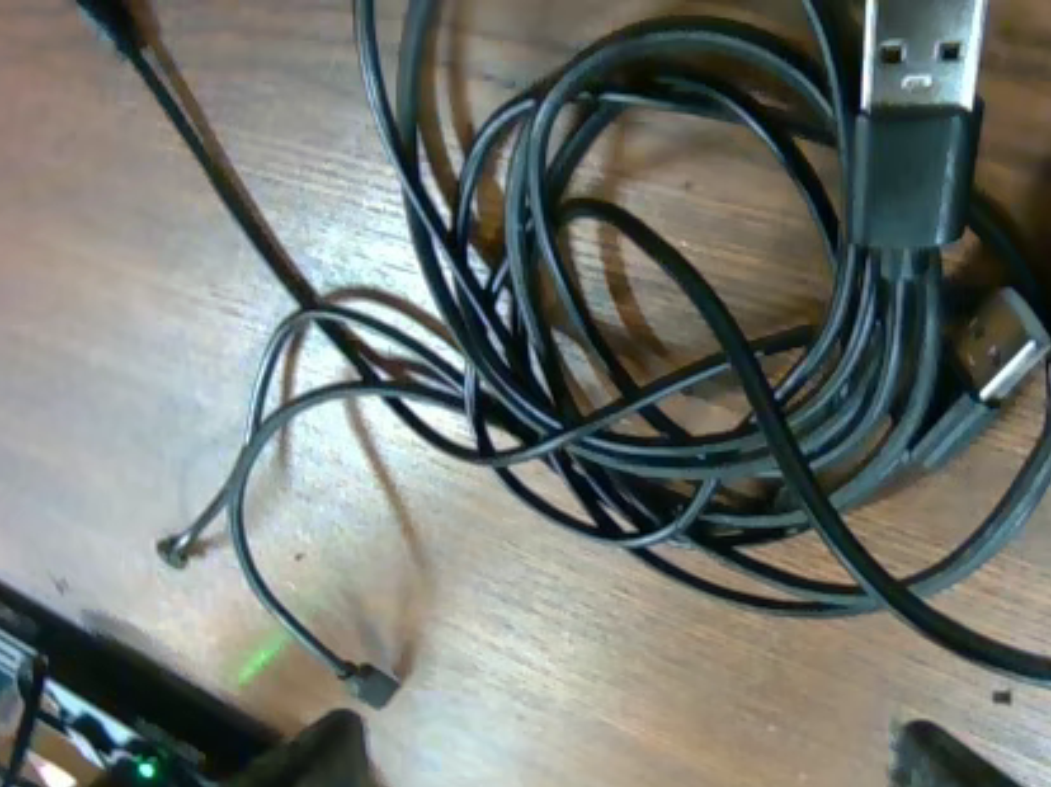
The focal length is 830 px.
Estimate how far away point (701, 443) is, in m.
0.16
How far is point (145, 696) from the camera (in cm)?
42.7
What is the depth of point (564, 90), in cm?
13.7
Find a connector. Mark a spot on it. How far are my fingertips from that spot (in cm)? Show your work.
Where the fingertips would meet: pixel (635, 757), depth: about 9.5 cm
Connector: pixel (917, 123), depth: about 9.8 cm
Ahead = object depth - fingertip depth = 9.8 - 9.5 = 0.3 cm
Right of the fingertips: about 3.4 cm
Down from the fingertips: about -7.4 cm
Straight-line distance = sqrt(ahead^2 + right^2 + down^2) = sqrt(0.3^2 + 3.4^2 + (-7.4)^2) = 8.1 cm
